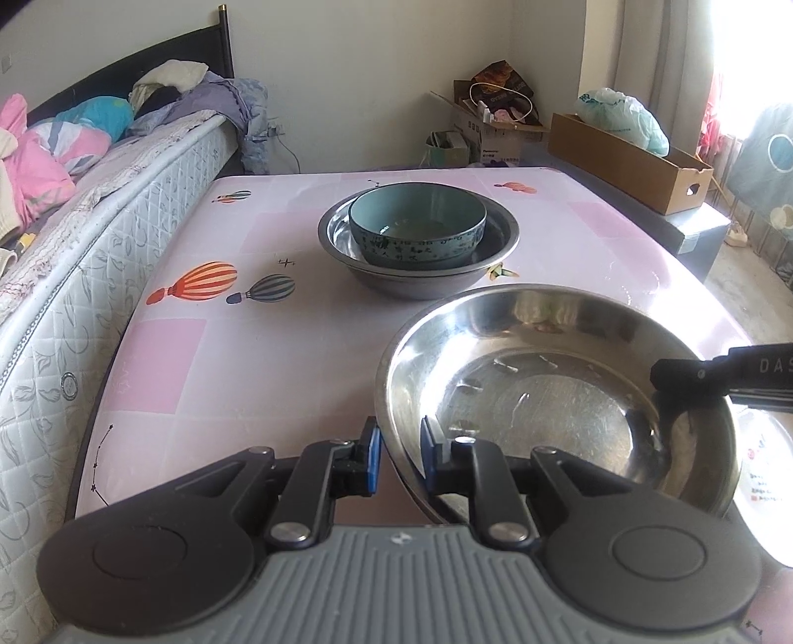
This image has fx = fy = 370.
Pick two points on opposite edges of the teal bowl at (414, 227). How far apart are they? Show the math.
True size ≈ 10.4 cm
Opposite edges: (350, 226), (484, 226)
Size in the image = 484 - 350 = 134 px
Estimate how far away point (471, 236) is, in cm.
27.0
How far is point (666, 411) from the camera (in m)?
0.174
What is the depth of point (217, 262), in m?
0.345
